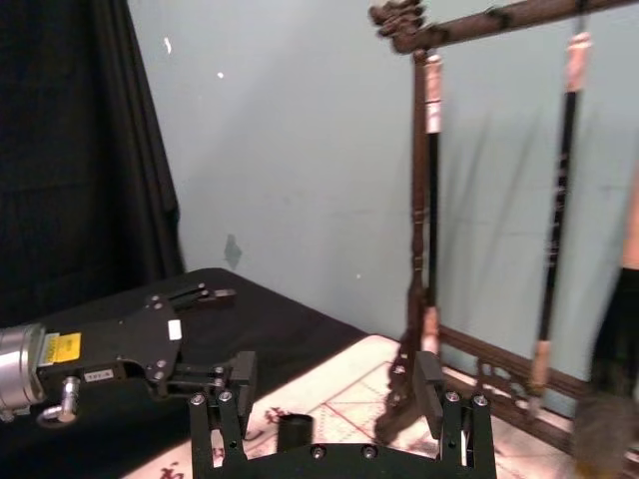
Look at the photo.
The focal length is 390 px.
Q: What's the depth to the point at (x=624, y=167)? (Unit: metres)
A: 0.291 metres.
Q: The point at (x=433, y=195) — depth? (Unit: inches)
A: 11.1 inches.
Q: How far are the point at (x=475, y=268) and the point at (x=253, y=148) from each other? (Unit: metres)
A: 0.387 metres.
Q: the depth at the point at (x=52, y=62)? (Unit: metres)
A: 0.741 metres.
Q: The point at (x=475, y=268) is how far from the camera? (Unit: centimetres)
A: 40.1 centimetres.
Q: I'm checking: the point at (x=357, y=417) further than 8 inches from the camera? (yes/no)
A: Yes.
